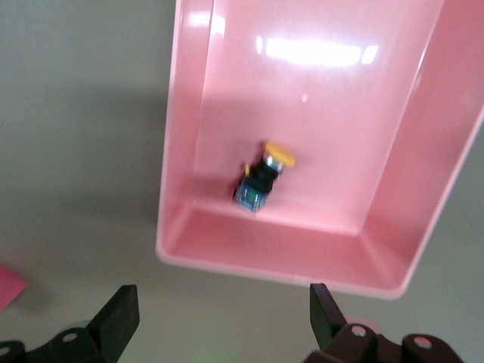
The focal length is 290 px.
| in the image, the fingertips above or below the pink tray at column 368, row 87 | below |
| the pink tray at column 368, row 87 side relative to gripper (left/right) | right |
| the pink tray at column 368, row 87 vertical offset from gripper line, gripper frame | up by 14.3 cm |
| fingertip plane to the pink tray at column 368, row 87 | 16.1 cm |
